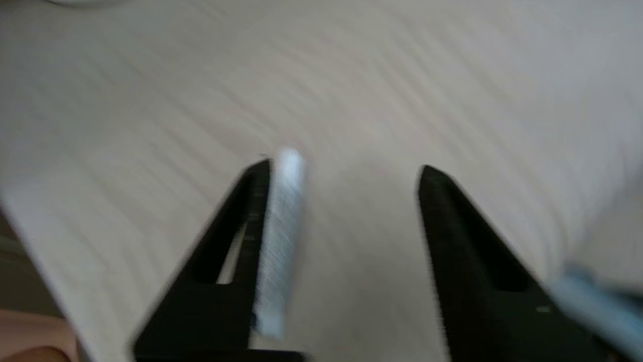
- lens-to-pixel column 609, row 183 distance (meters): 0.167
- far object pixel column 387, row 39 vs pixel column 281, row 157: pixel column 387, row 39
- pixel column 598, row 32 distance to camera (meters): 0.196
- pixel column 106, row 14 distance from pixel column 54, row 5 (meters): 0.033
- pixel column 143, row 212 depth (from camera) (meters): 0.156
